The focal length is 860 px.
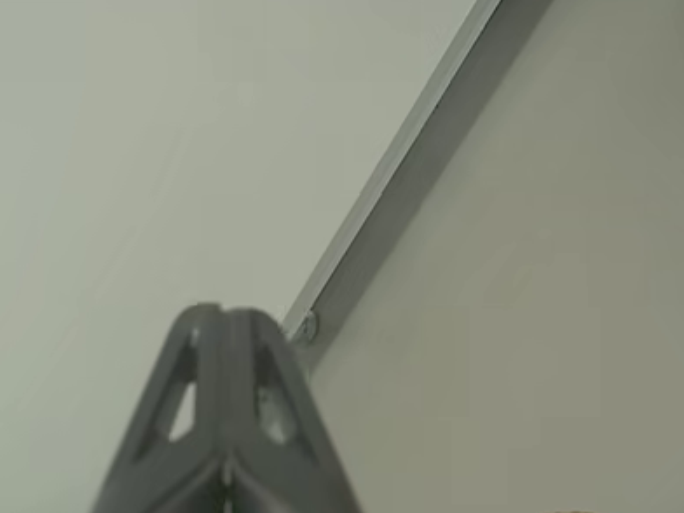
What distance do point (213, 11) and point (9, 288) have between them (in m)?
0.31

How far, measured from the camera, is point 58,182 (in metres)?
0.70

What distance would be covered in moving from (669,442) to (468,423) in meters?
0.18

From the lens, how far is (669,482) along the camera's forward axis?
22.65 inches

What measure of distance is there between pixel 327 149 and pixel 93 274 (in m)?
0.24

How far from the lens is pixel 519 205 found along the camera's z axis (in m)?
0.75

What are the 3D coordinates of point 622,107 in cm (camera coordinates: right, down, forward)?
(21.0, -11.3, 69.4)

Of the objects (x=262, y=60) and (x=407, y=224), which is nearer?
(x=262, y=60)

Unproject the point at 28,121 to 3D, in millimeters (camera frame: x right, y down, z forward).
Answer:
(-253, -110, 667)

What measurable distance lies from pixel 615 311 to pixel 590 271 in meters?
0.04

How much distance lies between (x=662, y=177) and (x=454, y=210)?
215mm

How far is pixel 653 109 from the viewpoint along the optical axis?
0.67 meters

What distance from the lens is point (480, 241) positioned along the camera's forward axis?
2.569 feet

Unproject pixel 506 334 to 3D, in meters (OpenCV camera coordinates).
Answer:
(0.132, 0.064, 0.728)

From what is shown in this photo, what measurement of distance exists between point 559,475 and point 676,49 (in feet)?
1.05

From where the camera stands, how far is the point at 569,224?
0.70 meters

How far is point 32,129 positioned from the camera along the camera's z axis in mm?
672

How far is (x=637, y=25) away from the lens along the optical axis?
70.1cm

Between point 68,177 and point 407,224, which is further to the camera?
point 407,224

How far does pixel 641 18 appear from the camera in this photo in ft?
2.30
